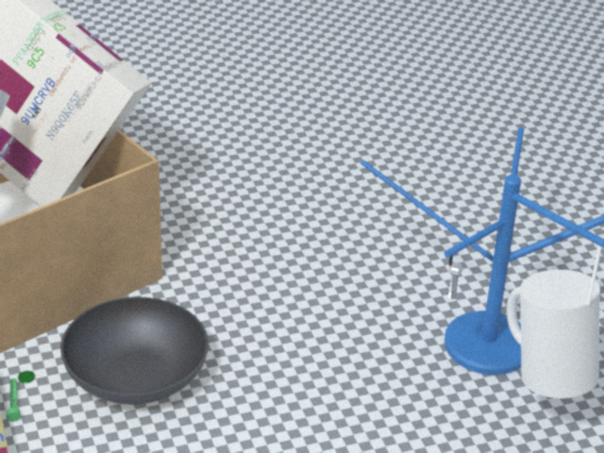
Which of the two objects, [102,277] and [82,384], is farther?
[102,277]

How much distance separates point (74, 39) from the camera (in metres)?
1.601

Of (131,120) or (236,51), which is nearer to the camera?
(131,120)

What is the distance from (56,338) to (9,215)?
161 mm

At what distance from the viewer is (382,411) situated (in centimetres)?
155.5

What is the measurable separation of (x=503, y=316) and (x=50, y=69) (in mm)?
585

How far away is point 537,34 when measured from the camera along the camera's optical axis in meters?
2.228

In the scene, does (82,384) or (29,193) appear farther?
(29,193)

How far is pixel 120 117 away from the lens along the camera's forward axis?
1620mm

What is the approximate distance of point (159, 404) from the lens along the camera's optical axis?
5.092 feet

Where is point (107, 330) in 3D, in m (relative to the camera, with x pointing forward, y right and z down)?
(1.619, -0.218, 0.117)

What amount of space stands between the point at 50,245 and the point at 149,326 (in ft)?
0.481

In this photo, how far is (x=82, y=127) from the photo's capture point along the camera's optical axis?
5.305ft

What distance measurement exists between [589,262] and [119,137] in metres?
0.592

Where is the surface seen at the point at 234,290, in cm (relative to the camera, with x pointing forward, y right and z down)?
(171.0, -8.0, 7.5)

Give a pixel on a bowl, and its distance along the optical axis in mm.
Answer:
[134, 349], 1614 mm

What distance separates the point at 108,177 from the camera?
5.669 ft

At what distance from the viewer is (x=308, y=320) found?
1671 mm
